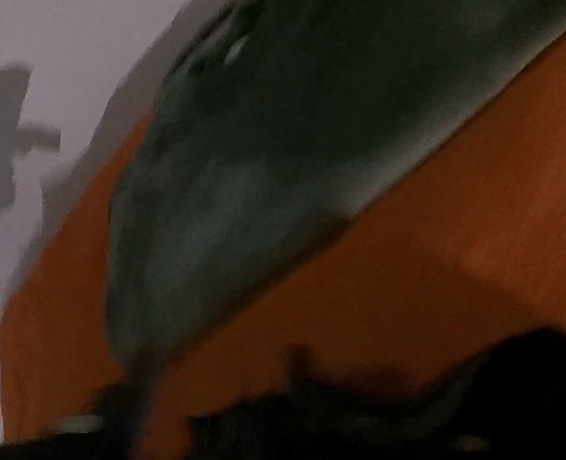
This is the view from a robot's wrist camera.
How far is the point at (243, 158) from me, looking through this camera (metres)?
Along the camera's viewing axis, the point at (243, 158) is 0.276 metres out.
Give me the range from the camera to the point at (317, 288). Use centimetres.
From the viewpoint of this photo, the point at (317, 288) is 23.9 centimetres away.
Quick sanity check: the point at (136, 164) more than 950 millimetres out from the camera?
Nope.
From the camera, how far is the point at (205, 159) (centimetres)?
The point at (205, 159) has a depth from the camera of 30.4 centimetres.
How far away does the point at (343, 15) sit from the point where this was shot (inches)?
The depth of the point at (343, 15) is 10.2 inches.
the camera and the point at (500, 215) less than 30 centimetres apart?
Yep.
